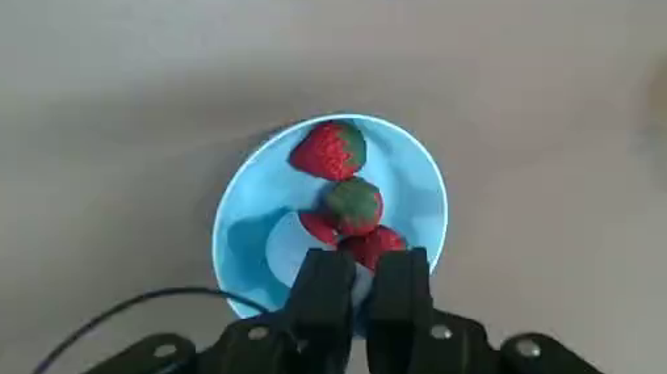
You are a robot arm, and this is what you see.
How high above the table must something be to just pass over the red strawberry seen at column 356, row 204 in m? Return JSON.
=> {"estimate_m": 0.041}
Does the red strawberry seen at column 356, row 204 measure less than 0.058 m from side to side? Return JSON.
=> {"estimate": true}
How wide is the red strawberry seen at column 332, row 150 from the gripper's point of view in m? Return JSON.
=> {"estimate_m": 0.031}
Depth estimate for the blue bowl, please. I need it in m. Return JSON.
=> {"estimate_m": 0.271}
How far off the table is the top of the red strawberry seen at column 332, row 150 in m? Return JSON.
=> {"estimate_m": 0.039}
